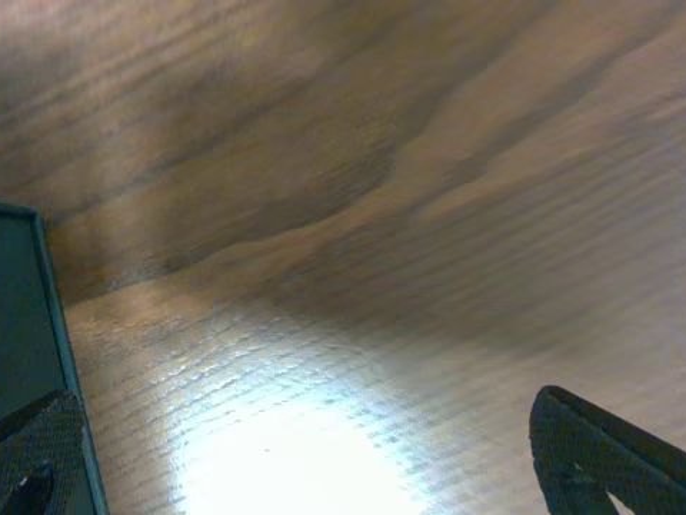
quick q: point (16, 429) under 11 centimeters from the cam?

Yes.

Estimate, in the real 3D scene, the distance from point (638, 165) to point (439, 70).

~6.5 centimeters.

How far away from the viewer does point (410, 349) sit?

~14.3 centimeters.

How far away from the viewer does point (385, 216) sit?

~14.3 centimeters.

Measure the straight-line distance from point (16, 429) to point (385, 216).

~10.6 centimeters.

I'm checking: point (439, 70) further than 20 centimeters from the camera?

No.

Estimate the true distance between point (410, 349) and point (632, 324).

~6.6 centimeters.

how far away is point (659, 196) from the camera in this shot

~14.5 centimeters.

